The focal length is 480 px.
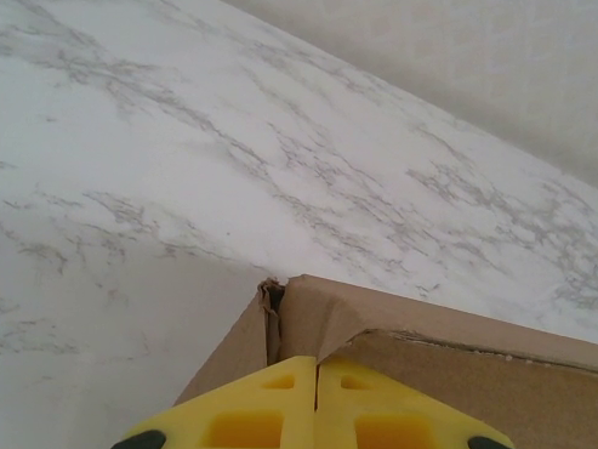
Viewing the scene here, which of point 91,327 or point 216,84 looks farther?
point 216,84

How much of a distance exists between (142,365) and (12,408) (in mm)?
61

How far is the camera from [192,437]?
0.208 ft

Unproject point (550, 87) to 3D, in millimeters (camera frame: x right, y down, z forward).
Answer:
(336, -183, 626)

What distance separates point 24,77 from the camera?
34.1 cm

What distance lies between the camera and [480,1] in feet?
1.781

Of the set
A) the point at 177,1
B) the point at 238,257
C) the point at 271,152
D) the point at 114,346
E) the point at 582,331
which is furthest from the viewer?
the point at 177,1

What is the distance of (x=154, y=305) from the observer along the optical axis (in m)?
0.278

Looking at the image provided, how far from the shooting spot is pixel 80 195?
30.2cm

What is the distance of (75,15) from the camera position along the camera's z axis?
409 mm

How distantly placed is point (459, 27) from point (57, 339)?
0.539 m

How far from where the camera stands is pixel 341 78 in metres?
0.553

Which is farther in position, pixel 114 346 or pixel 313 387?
pixel 114 346

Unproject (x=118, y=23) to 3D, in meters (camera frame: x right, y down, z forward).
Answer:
(-0.160, -0.178, 0.427)

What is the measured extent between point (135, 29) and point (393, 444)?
1.469 ft

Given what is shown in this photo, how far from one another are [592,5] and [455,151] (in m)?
0.225

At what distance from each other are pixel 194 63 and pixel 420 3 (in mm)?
279

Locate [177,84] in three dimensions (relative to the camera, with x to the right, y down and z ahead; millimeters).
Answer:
(-104, -120, 412)

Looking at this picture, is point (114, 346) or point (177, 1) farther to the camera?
point (177, 1)

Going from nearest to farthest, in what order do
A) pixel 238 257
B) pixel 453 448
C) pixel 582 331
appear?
pixel 453 448 → pixel 238 257 → pixel 582 331

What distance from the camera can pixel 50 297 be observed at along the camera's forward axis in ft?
0.836

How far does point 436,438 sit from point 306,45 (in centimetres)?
55.6

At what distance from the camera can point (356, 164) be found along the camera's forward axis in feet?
1.507
